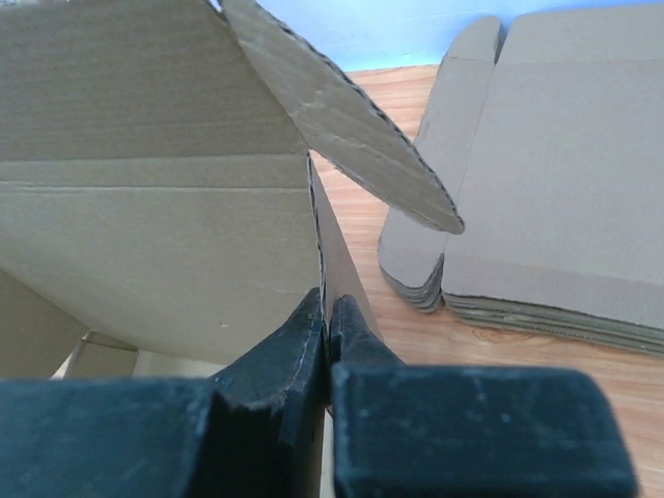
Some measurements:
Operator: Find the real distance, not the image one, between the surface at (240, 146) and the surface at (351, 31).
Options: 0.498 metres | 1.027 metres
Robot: 0.498 metres
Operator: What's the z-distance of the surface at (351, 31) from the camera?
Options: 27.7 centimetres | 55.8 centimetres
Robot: 55.8 centimetres
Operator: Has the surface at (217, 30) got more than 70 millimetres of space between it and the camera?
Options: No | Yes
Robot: Yes
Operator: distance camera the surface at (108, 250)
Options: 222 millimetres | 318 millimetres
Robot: 222 millimetres
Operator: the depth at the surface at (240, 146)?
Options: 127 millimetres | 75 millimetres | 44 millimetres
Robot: 127 millimetres
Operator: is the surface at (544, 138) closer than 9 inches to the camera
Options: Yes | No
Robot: No
